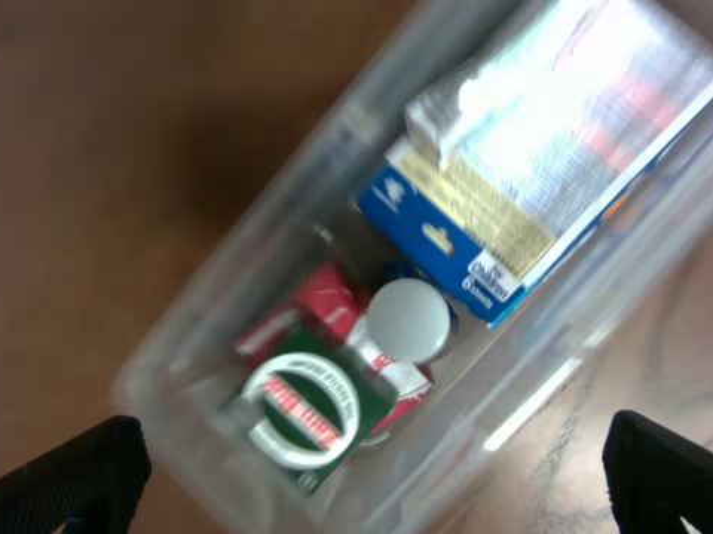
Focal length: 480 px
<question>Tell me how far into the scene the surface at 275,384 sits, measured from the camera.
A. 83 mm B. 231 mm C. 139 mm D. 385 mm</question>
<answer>B</answer>
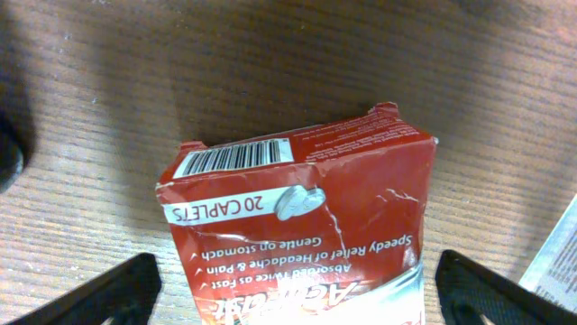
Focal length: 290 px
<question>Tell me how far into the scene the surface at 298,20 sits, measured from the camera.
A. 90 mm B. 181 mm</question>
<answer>A</answer>
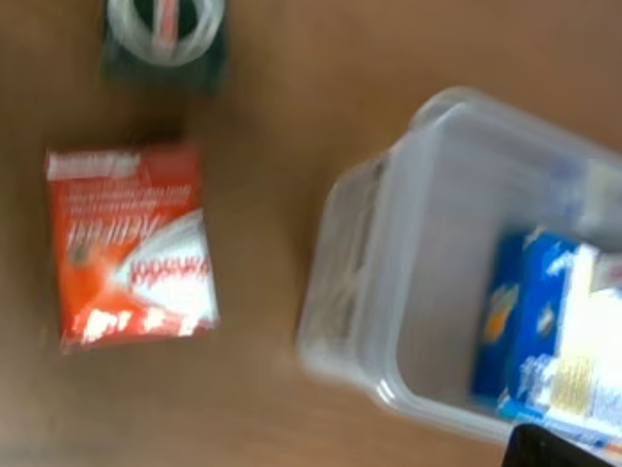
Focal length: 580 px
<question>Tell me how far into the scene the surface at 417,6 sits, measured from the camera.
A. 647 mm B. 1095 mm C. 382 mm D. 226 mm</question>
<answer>C</answer>
